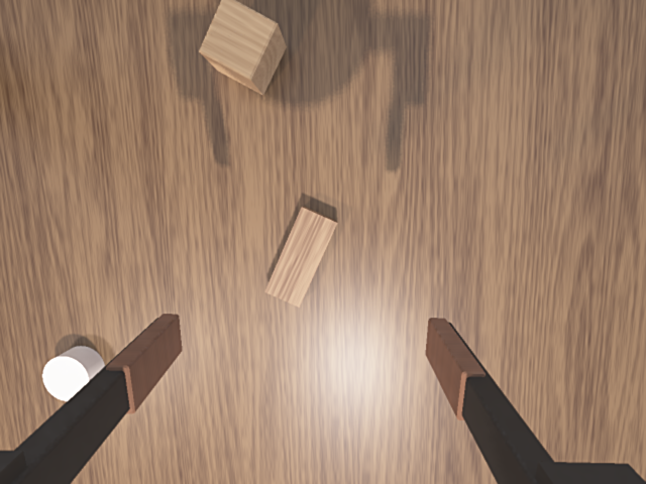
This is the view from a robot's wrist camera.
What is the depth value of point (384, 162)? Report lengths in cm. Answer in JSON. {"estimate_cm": 26.2}
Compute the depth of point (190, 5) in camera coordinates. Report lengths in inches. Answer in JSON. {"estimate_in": 10.0}
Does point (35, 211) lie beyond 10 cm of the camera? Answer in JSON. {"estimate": true}
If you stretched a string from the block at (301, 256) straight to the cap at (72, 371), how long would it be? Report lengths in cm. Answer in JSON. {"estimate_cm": 20.7}
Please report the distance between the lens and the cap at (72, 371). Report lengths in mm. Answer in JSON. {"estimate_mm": 278}
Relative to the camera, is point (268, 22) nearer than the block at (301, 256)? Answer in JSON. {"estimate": true}
